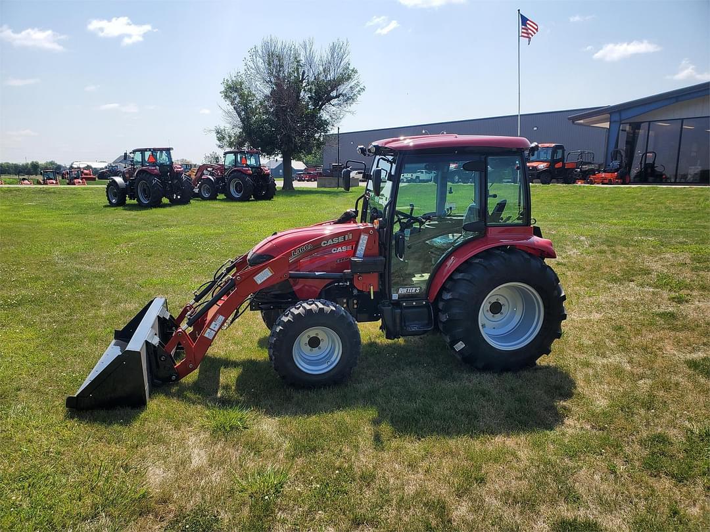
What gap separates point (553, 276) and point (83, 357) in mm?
4952

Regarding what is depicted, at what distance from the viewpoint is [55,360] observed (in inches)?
194

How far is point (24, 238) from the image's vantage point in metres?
12.4

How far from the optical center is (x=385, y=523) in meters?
2.83

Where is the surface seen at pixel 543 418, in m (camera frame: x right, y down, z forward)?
(1.56, 1.26, 3.89)

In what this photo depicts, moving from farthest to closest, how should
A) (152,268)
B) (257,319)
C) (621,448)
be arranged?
(152,268) → (257,319) → (621,448)

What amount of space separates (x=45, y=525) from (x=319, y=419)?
1888mm

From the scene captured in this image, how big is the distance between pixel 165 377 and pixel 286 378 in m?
1.12

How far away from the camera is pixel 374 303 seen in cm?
488

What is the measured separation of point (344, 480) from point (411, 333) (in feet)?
5.73

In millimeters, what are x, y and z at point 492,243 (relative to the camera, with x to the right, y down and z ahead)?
(1343, -221, 4594)

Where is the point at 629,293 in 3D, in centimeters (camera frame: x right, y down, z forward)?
(417, 42, 715)

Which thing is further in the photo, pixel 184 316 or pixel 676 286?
pixel 676 286

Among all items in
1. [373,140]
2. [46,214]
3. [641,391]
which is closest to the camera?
[641,391]

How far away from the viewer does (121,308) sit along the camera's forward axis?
6723 millimetres

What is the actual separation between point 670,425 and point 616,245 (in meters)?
7.67

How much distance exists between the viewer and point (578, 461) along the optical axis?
11.0 feet

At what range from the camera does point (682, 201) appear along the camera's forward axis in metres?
16.6

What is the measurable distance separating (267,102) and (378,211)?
28667mm

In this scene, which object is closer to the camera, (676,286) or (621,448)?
(621,448)

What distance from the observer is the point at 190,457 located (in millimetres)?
3400

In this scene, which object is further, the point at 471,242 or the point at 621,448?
the point at 471,242

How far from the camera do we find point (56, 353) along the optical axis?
5.10m
